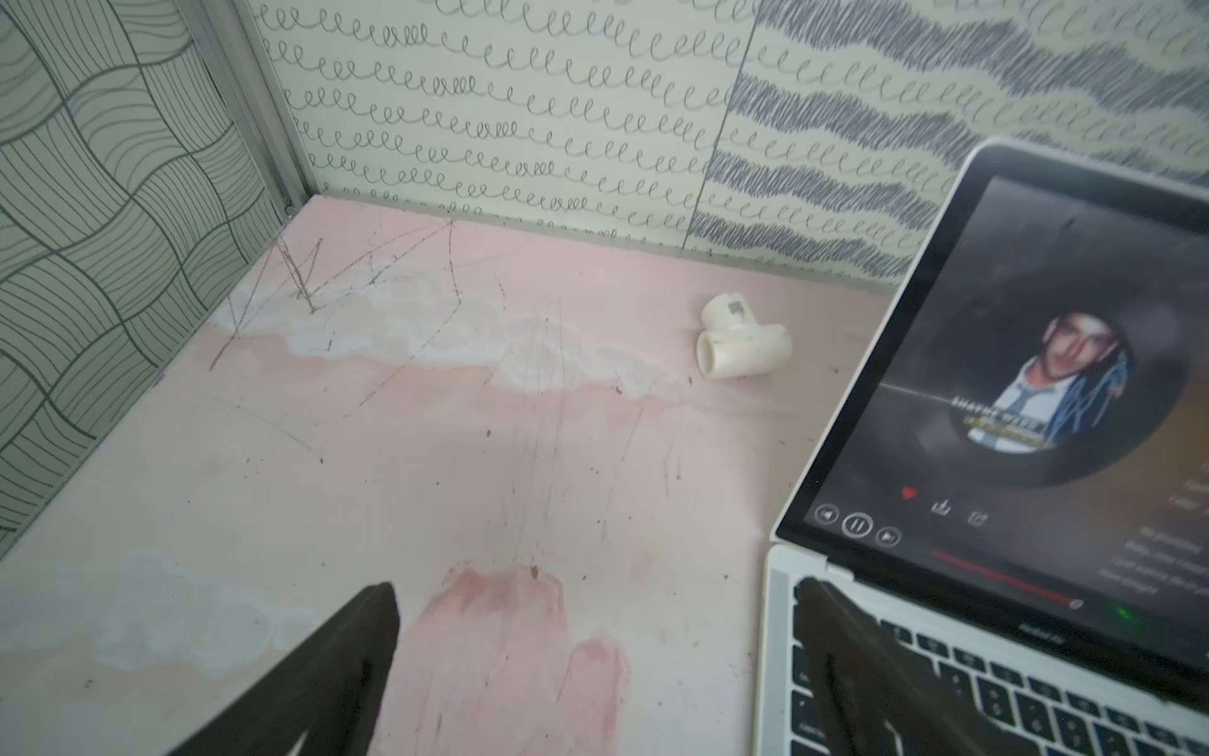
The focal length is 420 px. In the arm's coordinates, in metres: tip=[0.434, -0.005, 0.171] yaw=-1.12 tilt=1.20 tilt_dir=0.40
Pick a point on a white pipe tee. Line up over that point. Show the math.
White pipe tee: pixel (738, 344)
Where the gripper would land: (561, 695)
Error right in the image ≈ 0.114 m
Error up in the image ≈ 0.188 m
Image right, in the arm's axes = (cos(yaw), sin(yaw)) = (cos(-1.12), sin(-1.12)) = (0.436, -0.900)
Image up, in the arm's axes = (-sin(yaw), cos(yaw)) = (0.900, 0.436)
Move = error right * image right + error up * image up = 0.114 * (0.436, -0.900) + 0.188 * (0.900, 0.436) = (0.219, -0.021) m
Target = tip + move = (0.434, -0.005) + (0.219, -0.021) = (0.653, -0.026) m
Length of the move = sqrt(0.219^2 + (-0.021)^2) = 0.220 m
Lined up to begin with (within 0.02 m)? 0.220 >= 0.02, so no
